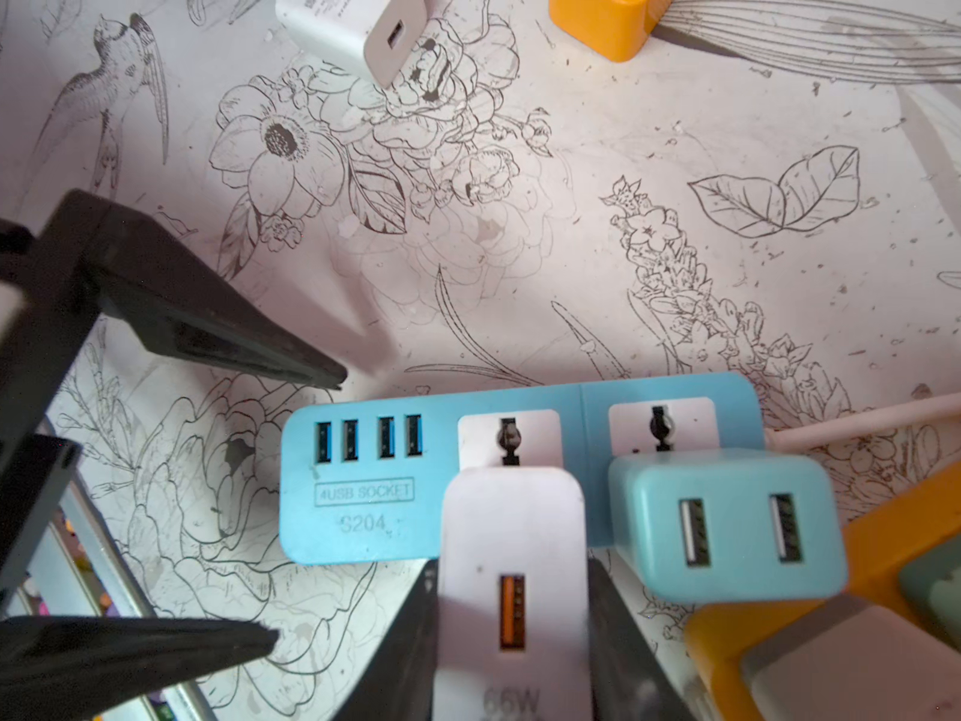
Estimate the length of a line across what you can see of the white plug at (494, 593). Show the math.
True size ≈ 2.8 cm
Edges: (438, 593), (587, 593)
Size in pixels = 587 - 438 = 149 px
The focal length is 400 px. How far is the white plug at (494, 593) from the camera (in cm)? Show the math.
Depth = focal length * true size / size in pixels = 400 * 2.8 / 149 = 7.5 cm
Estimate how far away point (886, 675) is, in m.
0.088
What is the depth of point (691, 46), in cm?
18.7
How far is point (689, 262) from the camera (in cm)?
17.1
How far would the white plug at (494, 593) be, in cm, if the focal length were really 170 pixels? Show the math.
Depth = focal length * true size / size in pixels = 170 * 2.8 / 149 = 3.2 cm
